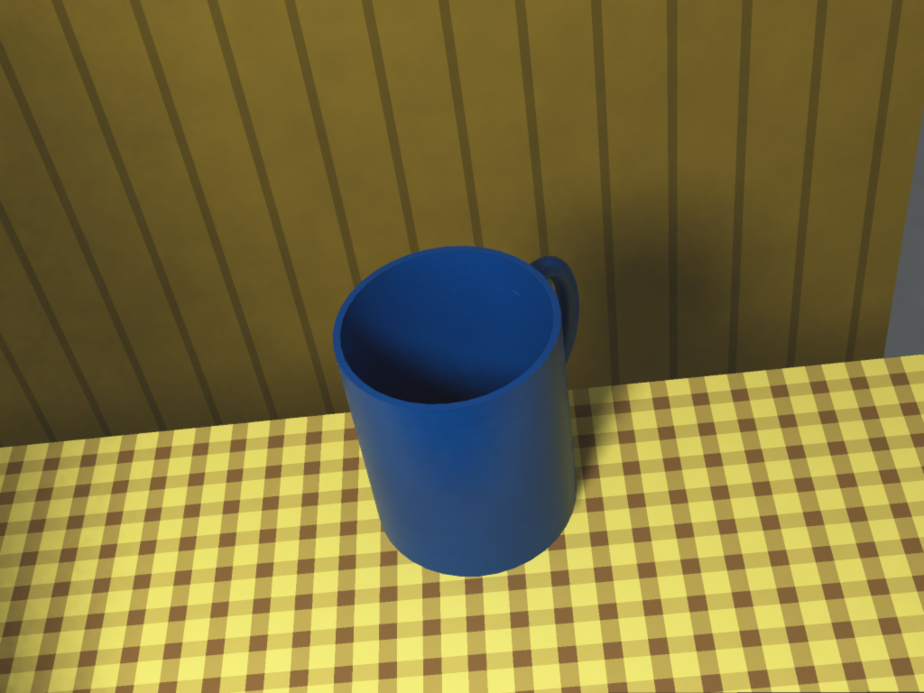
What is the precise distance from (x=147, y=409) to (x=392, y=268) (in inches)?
24.55

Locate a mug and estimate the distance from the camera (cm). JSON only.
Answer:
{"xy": [479, 451], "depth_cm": 51.5}

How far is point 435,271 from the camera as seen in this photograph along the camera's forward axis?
56.4cm

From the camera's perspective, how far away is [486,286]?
56.7 centimetres

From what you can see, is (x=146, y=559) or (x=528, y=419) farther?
(x=146, y=559)

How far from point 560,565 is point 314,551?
0.363 feet

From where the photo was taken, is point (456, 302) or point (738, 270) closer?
point (456, 302)

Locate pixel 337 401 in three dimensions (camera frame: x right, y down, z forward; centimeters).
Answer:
(-10.5, 4.7, 112.5)

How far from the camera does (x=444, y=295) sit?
0.574m

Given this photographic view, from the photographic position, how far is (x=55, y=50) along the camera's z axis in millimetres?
870

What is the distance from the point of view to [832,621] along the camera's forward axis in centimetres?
53.9

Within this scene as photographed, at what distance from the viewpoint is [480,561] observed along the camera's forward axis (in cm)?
56.6

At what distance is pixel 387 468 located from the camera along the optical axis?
0.537 meters

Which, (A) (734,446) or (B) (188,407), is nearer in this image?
(A) (734,446)

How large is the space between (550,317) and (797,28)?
0.431 metres

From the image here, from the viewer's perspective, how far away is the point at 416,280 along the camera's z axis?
22.23 inches

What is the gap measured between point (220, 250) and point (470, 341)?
45.0cm

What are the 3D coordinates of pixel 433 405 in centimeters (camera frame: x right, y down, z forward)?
(-1.1, 2.2, 49.7)
